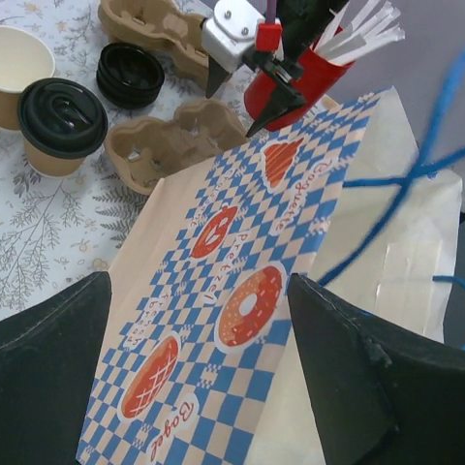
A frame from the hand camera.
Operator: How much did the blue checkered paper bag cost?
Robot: Can't tell from the photo.
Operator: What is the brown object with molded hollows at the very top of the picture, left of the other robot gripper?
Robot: It is a molded cardboard cup carrier.
Operator: Am I closer to the unlidded kraft cup at (5,60) or to the black lid at (60,120)?
Robot: the black lid
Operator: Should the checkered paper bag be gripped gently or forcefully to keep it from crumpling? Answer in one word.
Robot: Gently
